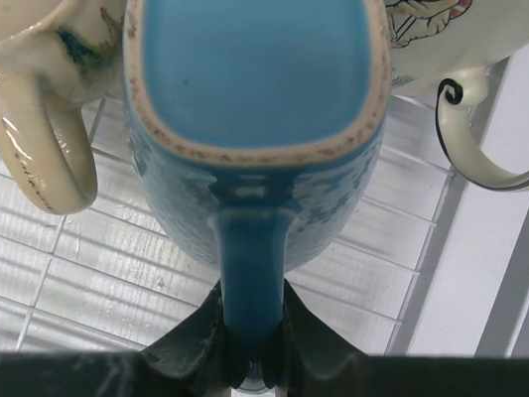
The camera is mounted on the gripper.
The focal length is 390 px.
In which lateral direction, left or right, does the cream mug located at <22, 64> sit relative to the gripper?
left
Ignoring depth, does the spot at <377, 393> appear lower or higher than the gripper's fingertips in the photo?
lower
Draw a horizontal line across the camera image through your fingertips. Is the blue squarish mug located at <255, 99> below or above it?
above
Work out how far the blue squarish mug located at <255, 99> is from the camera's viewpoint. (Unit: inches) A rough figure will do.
3
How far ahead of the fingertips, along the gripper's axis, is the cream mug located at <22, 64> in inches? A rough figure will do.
1
